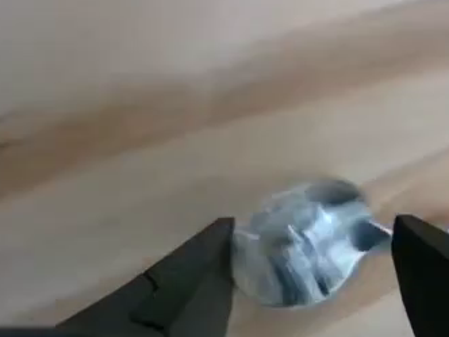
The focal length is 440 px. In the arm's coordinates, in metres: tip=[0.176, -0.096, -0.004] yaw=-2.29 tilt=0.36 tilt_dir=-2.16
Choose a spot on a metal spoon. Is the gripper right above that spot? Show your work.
Metal spoon: at (303, 241)
Going straight down, the gripper lands at: (316, 233)
Offset right in the picture: about -0.006 m
Offset up in the picture: about 0.003 m
Picture right, in the arm's axes = (cos(yaw), sin(yaw)) = (cos(-2.29), sin(-2.29)) = (-0.659, -0.752)
Picture up, in the arm's axes = (-sin(yaw), cos(yaw)) = (0.752, -0.659)
Move = offset right * picture right + offset up * picture up = -0.006 * (-0.659, -0.752) + 0.003 * (0.752, -0.659) = (0.006, 0.003) m
Target = tip + move = (0.176, -0.096) + (0.006, 0.003) = (0.182, -0.093) m
Distance to move = sqrt(0.006^2 + 0.003^2) = 0.007 m
Lined up (within 0.02 m)? 0.007 < 0.02, so yes
